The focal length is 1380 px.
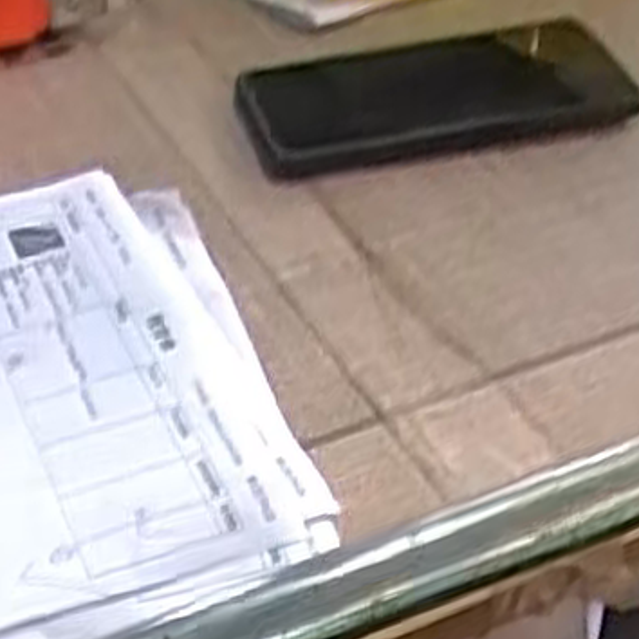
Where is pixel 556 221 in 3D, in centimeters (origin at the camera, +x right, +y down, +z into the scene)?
(8.9, -3.7, 53.5)

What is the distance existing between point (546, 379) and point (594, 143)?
5.50 inches

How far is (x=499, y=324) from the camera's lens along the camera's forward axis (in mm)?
488

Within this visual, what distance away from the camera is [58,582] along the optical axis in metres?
0.396

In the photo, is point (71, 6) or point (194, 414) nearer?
point (194, 414)

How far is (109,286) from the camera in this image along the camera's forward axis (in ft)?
1.633

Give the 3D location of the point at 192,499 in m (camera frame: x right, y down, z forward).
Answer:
(-0.039, 0.055, 0.421)

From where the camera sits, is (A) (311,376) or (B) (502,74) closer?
(A) (311,376)

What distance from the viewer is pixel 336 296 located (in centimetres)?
50.8

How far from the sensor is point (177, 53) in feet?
2.012

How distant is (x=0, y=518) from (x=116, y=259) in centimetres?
12.7

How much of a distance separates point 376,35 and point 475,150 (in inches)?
3.73

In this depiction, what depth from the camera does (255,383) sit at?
1.527 ft

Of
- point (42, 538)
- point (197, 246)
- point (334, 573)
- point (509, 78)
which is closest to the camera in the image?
point (334, 573)

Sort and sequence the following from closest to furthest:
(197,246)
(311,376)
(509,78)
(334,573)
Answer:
(334,573), (311,376), (197,246), (509,78)

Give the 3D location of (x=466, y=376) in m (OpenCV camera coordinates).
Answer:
(0.049, 0.019, 0.471)

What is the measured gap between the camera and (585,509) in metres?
0.384

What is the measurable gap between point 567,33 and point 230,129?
157 mm

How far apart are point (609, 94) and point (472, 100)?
0.057 meters

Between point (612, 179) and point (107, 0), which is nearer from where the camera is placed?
point (612, 179)

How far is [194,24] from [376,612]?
348mm

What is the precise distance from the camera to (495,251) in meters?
0.517

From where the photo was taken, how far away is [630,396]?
1.566 feet
